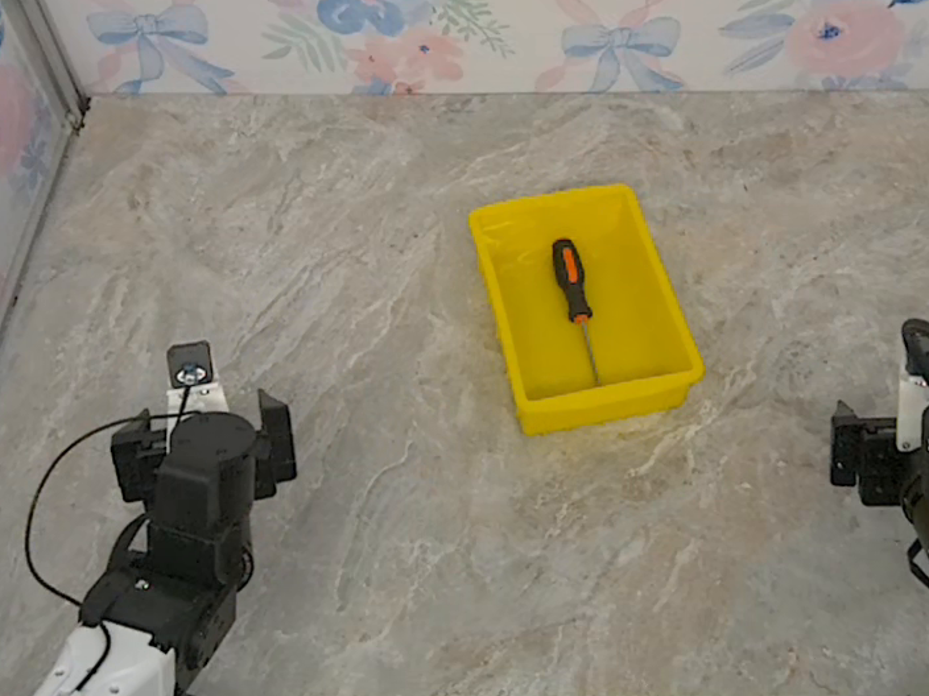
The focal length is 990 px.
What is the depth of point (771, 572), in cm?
86.9
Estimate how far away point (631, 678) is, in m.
0.81
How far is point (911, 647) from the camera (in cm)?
83.0
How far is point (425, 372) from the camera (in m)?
0.99
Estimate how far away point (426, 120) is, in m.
1.21
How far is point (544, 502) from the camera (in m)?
0.91
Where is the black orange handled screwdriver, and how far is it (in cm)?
(568, 262), 103.8 cm
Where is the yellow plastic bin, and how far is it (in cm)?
(647, 356), 99.9 cm
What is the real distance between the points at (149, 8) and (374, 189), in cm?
34.1
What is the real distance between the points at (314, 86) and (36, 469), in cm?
55.1
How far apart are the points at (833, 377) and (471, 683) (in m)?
0.46
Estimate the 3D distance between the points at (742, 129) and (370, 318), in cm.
51.0
